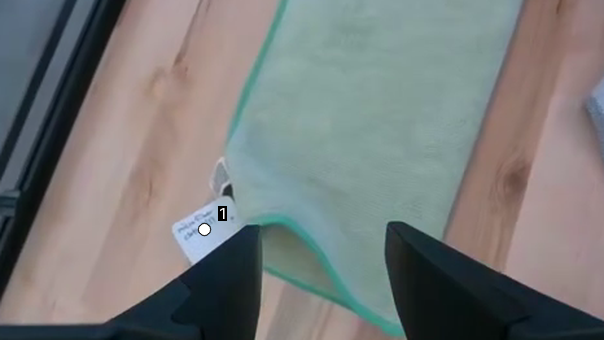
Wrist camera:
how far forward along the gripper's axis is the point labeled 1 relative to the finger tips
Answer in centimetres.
18.1
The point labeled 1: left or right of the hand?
left
